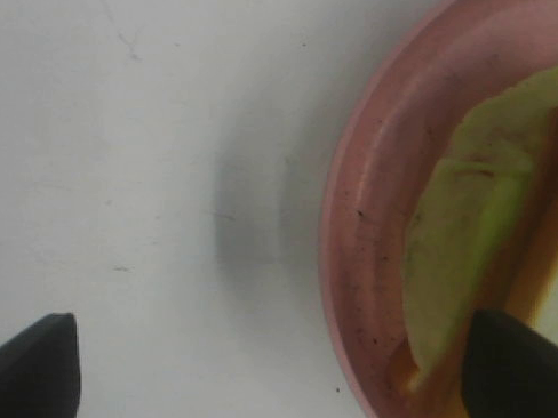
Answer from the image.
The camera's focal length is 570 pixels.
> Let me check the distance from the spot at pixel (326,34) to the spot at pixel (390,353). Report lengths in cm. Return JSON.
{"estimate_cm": 12.6}
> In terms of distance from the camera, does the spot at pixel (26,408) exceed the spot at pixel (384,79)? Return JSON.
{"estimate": false}
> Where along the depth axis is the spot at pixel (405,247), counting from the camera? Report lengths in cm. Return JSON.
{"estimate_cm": 21.4}
